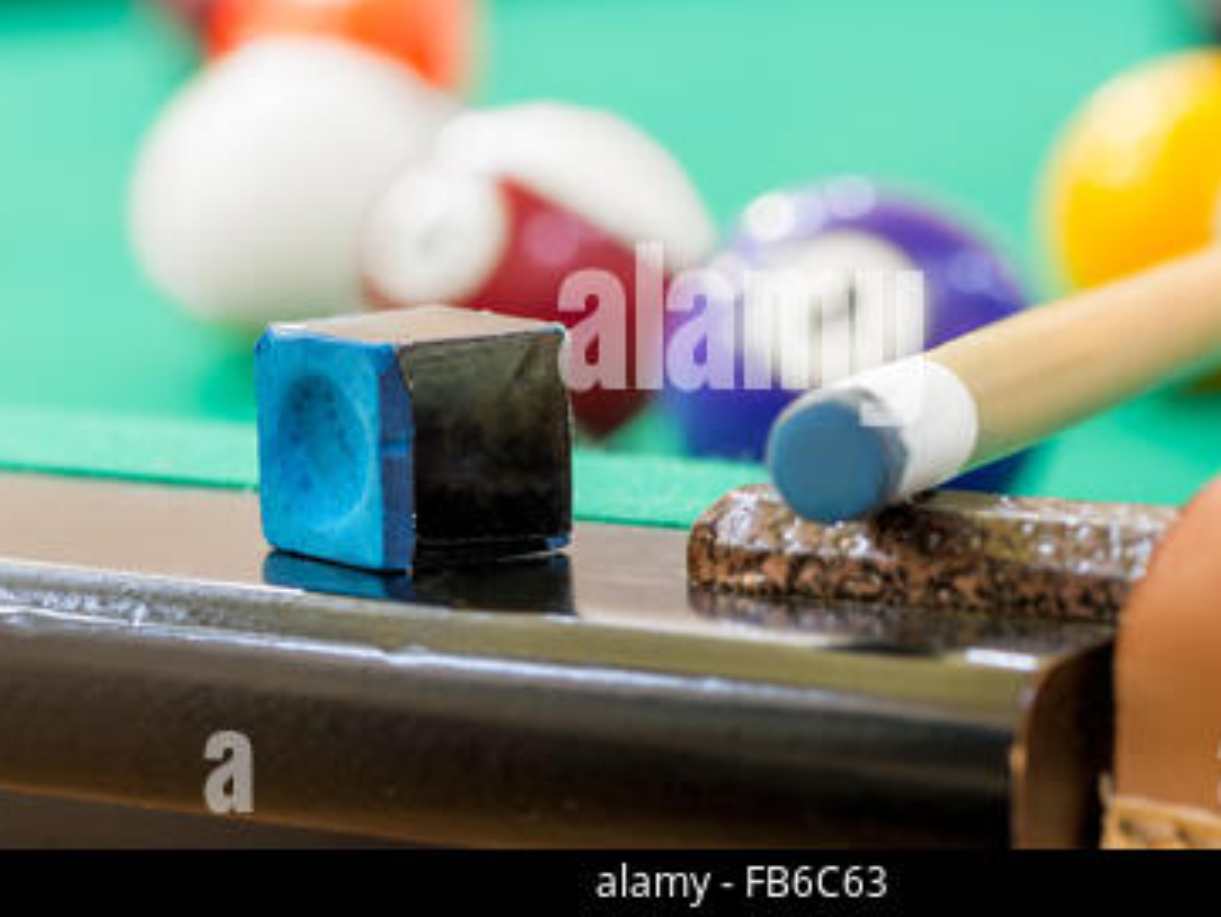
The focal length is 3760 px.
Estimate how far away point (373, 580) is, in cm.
42.2
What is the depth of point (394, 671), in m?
0.41
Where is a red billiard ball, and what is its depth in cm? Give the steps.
Position in the image: (546, 238)
Edge pixels: (404, 177), (664, 292)
Apparent size = sqrt((664 - 404)^2 + (292 - 177)^2) = 284 px
True size ≈ 4.4 cm
Distance from the camera = focal length * true size / apparent size = 3760 * 4.4 / 284 = 58.3 cm
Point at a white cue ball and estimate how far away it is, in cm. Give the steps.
Position in the image: (275, 177)
Edge pixels: (164, 289), (394, 62)
Apparent size = sqrt((394 - 164)^2 + (289 - 62)^2) = 323 px
True size ≈ 5.5 cm
Distance from the camera = focal length * true size / apparent size = 3760 * 5.5 / 323 = 64.0 cm
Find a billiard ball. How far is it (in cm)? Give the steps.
Position in the image: (823, 306)
Edge pixels: (667, 373), (985, 241)
Apparent size = sqrt((985 - 667)^2 + (373 - 241)^2) = 344 px
True size ≈ 5.1 cm
Distance from the camera = focal length * true size / apparent size = 3760 * 5.1 / 344 = 55.7 cm
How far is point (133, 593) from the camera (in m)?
0.43
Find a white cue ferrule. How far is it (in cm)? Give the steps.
Position in the image: (921, 417)
Edge pixels: (887, 367), (955, 475)
Apparent size = sqrt((955 - 887)^2 + (475 - 367)^2) = 128 px
True size ≈ 1.4 cm
Distance from the camera = focal length * true size / apparent size = 3760 * 1.4 / 128 = 41.1 cm
